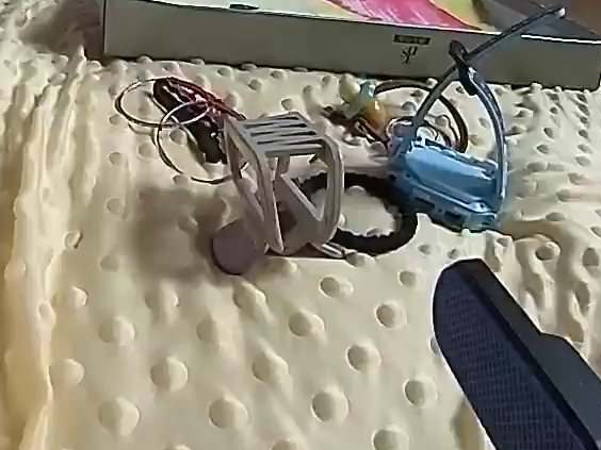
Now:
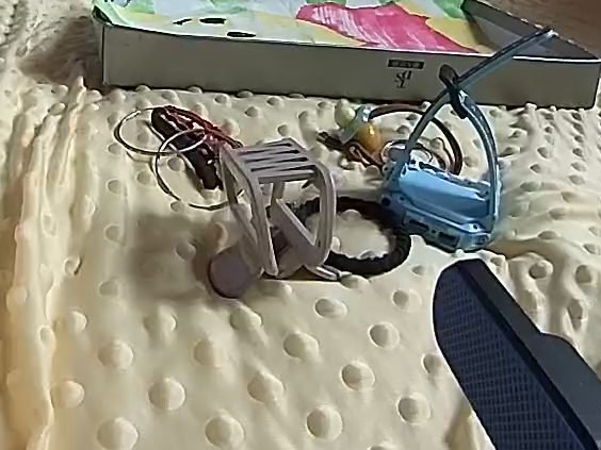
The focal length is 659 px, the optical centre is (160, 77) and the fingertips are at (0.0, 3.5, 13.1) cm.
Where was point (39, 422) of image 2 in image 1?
[38, 403]
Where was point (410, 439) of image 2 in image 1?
[417, 423]
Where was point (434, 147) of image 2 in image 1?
[440, 124]
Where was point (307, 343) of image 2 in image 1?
[312, 322]
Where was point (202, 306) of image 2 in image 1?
[205, 283]
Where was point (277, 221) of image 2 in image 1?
[282, 196]
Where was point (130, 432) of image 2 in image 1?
[131, 413]
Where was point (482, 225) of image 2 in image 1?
[489, 204]
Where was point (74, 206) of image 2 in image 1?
[73, 178]
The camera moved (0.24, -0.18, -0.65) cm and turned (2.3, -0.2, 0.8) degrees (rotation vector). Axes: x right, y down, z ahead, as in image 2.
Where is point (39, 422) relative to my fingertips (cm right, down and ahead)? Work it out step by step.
Same point in image 1: (38, 403)
Lens distortion: too large to triangulate
Estimated depth ≈ 16.4 cm
Right of the camera ≈ -3.4 cm
Down from the camera ≈ 9.7 cm
Offset = (right, down, depth) - fingertips = (-3.4, 9.7, 16.4) - (0.0, 3.5, 13.1) = (-3.4, 6.2, 3.3) cm
Between the fingers? no
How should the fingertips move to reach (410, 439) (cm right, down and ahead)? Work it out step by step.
Same point in image 1: (417, 423)
Lens distortion: large, but it mostly cancels out here
With the camera's turn undone = (417, 423) rotated by (-2.3, 0.2, -0.8) degrees = (431, 454)
Shift in x = 431 - 410 = 21 px
Pixels from centre = 431 - 160 = 271 px
Depth = (focal length * move right - pixels from centre * move ahead) / shift = (659 * 0.24 - 271 * (-0.65)) / 21 = (158.16 - (-176.15)) / 21 = 334.31 / 21 = 15.9 cm
Right of the camera ≈ 7.2 cm
Down from the camera ≈ 10.5 cm
Offset = (right, down, depth) - fingertips = (7.2, 10.5, 15.9) - (0.0, 3.5, 13.1) = (7.2, 7.0, 2.8) cm
Between the fingers? no
